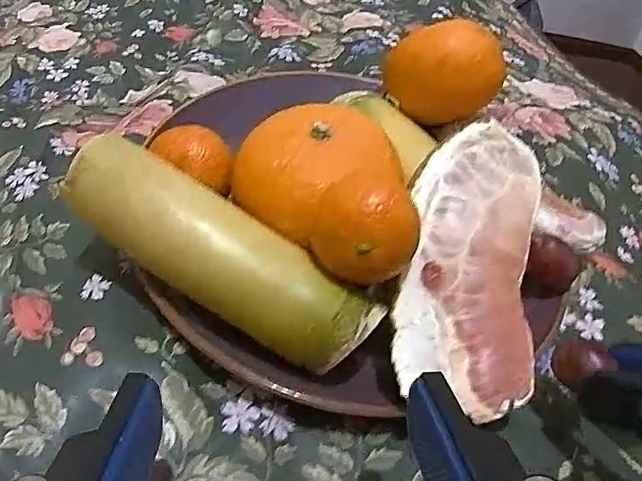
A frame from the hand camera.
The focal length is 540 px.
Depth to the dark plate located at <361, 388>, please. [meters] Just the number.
0.172
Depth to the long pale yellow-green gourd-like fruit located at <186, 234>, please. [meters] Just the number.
0.166
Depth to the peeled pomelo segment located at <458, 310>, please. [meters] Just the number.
0.167
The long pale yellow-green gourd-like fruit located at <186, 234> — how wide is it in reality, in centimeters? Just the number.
3.2
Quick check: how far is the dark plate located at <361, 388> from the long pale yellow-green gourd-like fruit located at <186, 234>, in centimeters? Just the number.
7.5
